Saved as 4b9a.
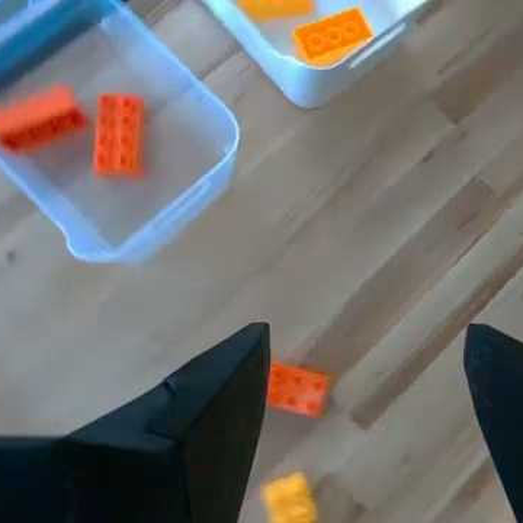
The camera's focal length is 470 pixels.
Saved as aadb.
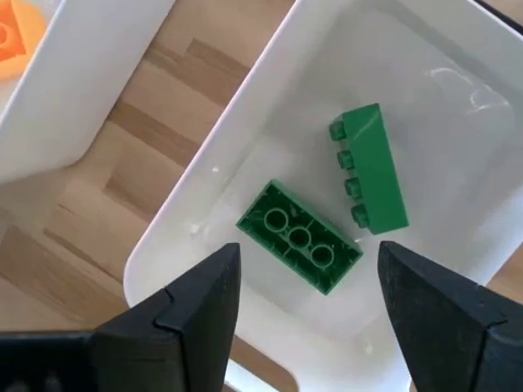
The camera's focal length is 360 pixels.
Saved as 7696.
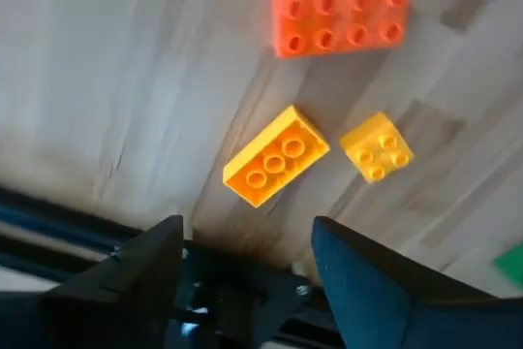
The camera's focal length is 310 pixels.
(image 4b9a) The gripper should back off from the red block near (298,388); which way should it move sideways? right
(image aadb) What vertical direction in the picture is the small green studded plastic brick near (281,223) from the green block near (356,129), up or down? down
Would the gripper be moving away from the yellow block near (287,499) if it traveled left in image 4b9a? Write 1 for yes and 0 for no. 0
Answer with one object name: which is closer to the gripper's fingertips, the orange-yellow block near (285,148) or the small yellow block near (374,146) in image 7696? orange-yellow block
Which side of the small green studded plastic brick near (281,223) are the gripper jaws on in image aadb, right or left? right
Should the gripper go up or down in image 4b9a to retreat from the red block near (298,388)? up
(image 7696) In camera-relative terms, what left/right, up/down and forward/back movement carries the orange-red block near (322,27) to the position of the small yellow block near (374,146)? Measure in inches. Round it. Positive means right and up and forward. [2, -2, 1]
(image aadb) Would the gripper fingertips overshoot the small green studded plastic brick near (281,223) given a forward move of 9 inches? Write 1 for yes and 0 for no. 1
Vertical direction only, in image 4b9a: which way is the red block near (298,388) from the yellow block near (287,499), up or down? up
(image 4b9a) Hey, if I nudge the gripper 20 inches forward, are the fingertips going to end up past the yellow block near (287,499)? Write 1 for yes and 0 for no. 1
